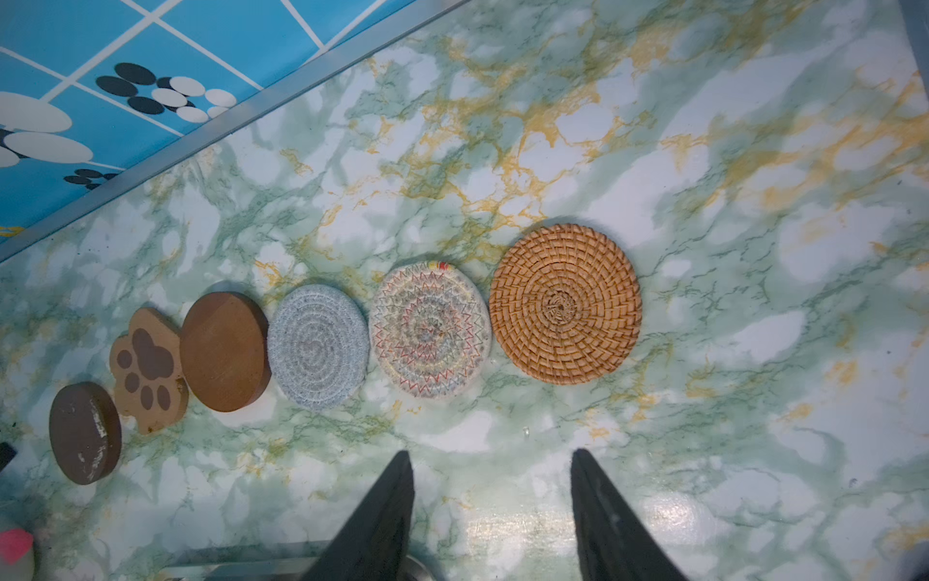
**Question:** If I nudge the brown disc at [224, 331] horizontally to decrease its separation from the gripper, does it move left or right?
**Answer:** right

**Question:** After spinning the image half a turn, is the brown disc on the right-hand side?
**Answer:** yes

